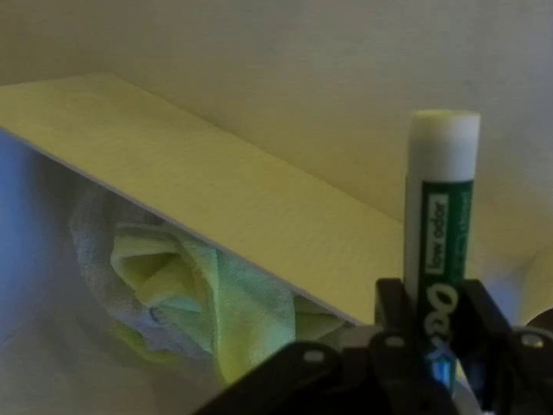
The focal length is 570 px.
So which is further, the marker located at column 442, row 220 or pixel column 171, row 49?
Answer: pixel column 171, row 49
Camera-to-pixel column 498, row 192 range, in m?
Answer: 0.406
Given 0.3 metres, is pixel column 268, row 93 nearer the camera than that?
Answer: No.
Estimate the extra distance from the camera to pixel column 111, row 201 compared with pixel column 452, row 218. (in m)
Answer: 0.300
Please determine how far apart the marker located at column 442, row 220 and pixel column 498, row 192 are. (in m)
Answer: 0.286
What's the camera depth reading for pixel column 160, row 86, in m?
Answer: 0.483
